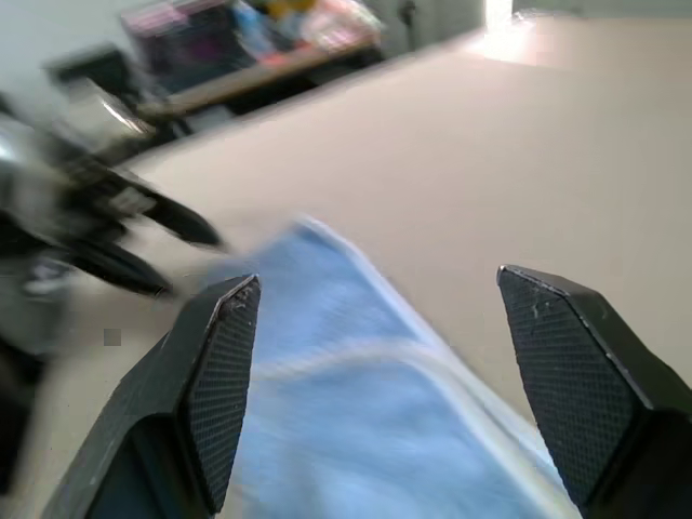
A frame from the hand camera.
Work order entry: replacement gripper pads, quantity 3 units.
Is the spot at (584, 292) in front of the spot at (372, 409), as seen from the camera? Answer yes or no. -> yes
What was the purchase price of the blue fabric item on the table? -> The price of the blue fabric item cannot be determined from the photo.
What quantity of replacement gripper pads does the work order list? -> The work order lists 3 units of replacement gripper pads.
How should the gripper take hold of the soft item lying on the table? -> Pinch an edge or corner gently.
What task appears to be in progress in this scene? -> Robotic grippers appear to be manipulating a piece of blue fabric on a table, possibly to fold or spread it.
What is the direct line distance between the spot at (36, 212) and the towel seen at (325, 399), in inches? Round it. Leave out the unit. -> 8
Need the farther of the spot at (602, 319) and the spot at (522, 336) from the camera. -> spot at (522, 336)
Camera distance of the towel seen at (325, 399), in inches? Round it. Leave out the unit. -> 8
